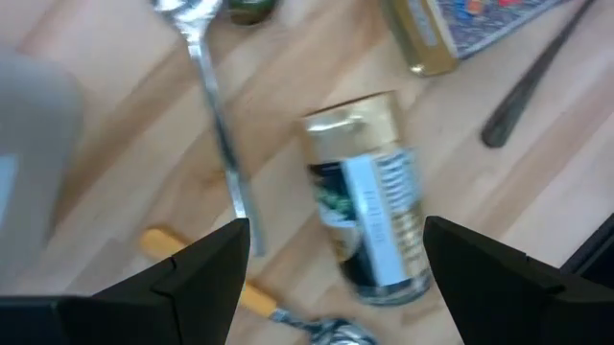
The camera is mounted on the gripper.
To fit around the gold-labelled seasoning jar at (x=361, y=162), the fingers should spread five centimetres.
